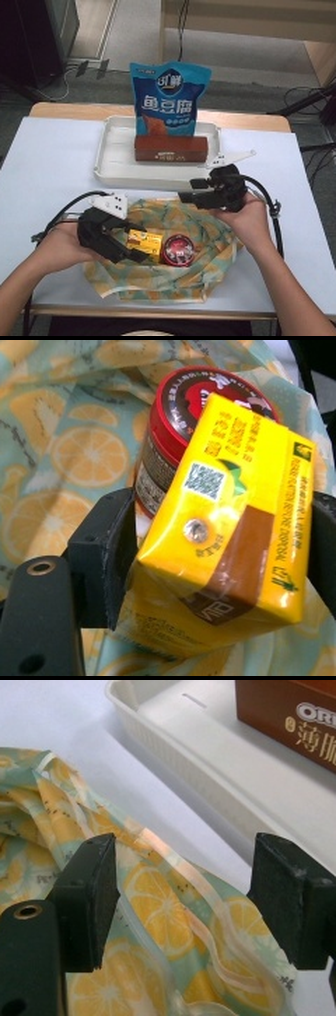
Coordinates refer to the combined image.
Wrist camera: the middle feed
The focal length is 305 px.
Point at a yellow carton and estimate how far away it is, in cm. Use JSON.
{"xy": [230, 529], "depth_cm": 7.4}
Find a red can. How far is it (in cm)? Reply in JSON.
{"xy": [175, 417], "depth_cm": 13.5}
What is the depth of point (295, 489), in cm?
8.0
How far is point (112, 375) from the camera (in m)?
0.218
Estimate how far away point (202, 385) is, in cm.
14.9
